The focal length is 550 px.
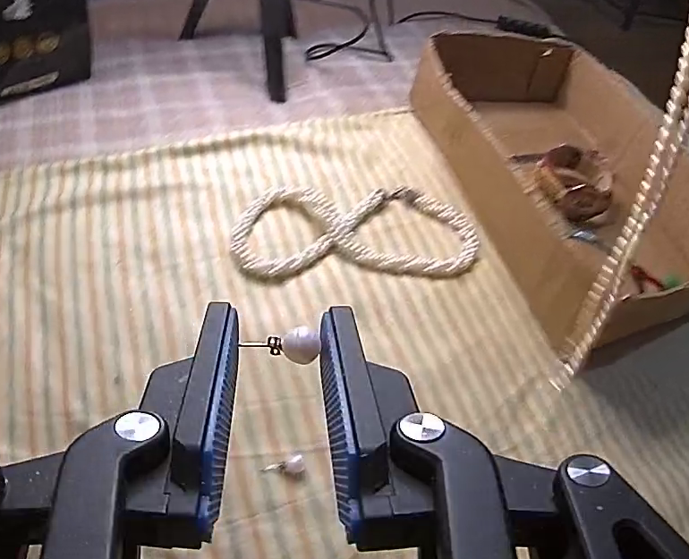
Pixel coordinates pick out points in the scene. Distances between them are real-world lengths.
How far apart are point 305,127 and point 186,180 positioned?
0.101 metres

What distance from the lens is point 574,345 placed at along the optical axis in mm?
285

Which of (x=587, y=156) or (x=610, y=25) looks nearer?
(x=587, y=156)

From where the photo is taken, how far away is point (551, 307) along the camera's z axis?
29.7cm

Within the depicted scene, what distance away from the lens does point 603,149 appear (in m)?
0.430

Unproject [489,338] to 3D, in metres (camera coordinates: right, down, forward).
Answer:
(0.080, 0.034, 0.300)

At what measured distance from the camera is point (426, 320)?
301mm

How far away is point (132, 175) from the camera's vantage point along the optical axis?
329mm

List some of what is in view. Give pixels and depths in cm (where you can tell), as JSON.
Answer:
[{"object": "pearl earring", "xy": [298, 343]}, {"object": "cable", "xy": [370, 33]}, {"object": "cardboard box", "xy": [462, 132], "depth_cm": 34.5}, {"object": "thin pearl necklace", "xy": [654, 164]}, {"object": "thick twisted pearl necklace", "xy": [354, 235]}]

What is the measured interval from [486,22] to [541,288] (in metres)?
0.420

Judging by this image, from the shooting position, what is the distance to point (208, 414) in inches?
3.40

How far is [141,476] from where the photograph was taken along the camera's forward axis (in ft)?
0.247

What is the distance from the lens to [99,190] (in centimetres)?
31.2

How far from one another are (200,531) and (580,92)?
0.481 meters

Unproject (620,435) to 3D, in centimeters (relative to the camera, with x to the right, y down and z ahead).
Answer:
(15.6, 9.2, 27.6)

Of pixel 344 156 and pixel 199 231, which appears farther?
pixel 344 156

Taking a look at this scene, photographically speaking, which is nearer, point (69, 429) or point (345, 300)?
point (69, 429)

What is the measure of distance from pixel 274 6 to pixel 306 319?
25.3 cm
